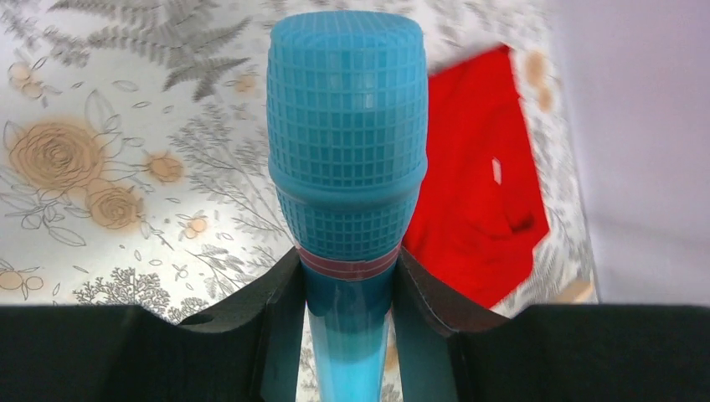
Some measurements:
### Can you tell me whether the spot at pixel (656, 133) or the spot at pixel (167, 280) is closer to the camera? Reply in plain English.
The spot at pixel (167, 280) is nearer.

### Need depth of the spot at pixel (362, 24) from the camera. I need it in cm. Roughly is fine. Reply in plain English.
It's about 8cm away.

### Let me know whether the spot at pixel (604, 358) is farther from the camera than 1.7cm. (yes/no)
Yes.

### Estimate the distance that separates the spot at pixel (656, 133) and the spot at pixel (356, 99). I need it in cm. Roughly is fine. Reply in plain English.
My estimate is 47cm.

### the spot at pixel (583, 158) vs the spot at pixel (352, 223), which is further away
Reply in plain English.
The spot at pixel (583, 158).

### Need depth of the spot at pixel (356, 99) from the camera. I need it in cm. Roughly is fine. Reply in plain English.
The depth is 8cm.

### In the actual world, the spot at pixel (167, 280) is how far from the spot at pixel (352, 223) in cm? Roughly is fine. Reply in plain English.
That's roughly 21cm.

